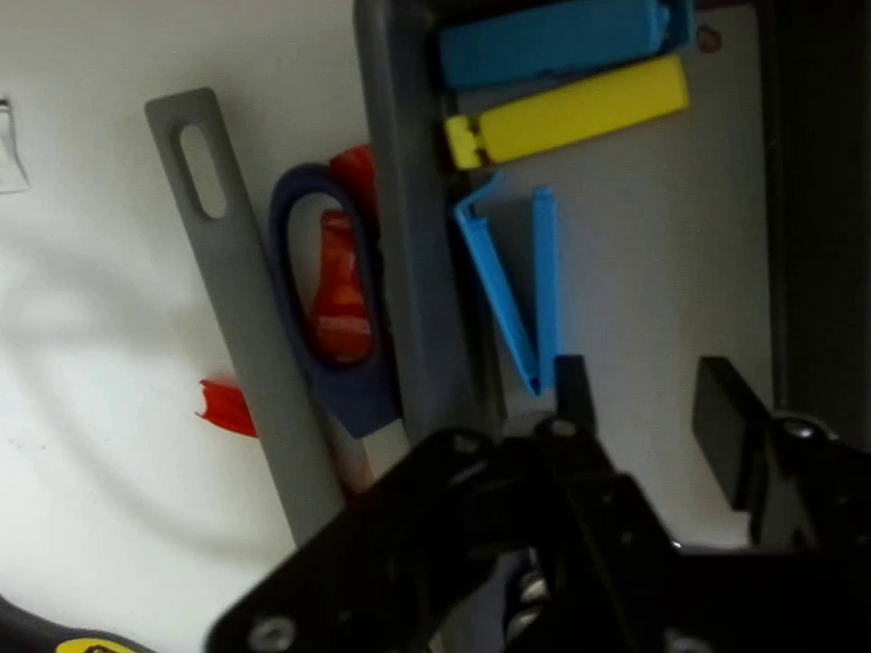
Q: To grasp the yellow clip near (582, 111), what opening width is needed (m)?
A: Approx. 0.014 metres.
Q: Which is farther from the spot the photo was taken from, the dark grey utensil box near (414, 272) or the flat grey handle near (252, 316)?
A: The flat grey handle.
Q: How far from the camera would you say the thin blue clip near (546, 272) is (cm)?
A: Approx. 17.7 centimetres.
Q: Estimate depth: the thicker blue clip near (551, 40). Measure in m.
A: Approx. 0.155 metres.
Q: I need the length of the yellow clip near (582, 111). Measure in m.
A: Approx. 0.062 metres.
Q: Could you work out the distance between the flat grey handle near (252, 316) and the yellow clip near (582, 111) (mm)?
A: Approx. 109 millimetres.
